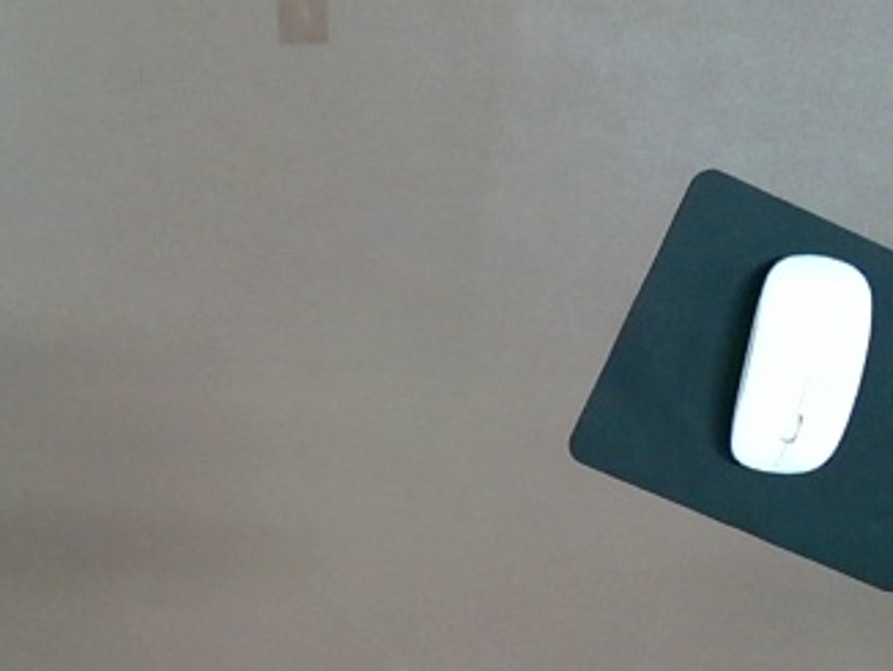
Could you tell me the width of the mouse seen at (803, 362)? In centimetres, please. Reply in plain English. A grasp on the mouse seen at (803, 362) requires a jaw opening of about 6.1 cm.
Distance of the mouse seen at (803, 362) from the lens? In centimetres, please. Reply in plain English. The mouse seen at (803, 362) appears at a camera distance of 53.5 cm.
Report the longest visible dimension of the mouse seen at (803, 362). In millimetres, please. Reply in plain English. Based on the photo, the length of the mouse seen at (803, 362) is estimated at 111 mm.
